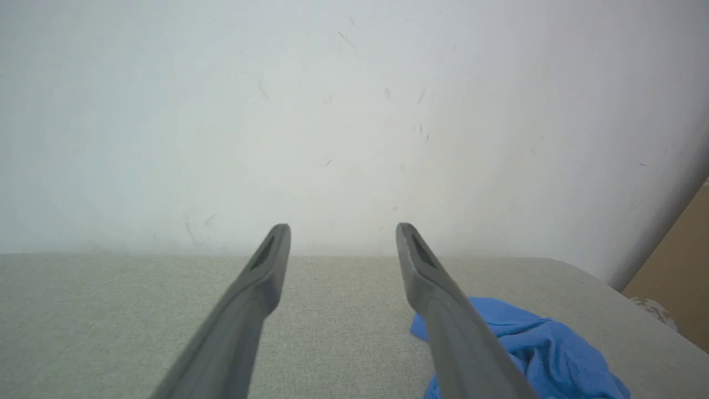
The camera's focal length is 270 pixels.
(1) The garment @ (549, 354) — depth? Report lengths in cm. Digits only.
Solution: 21.1
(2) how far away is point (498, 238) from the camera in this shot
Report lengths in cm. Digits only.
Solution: 66.8
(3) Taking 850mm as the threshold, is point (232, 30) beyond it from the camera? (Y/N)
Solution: N
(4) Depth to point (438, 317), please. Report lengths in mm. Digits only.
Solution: 68
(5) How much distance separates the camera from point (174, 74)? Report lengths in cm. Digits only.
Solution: 38.1
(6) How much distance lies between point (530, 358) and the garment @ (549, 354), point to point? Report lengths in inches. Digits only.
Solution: 0.6
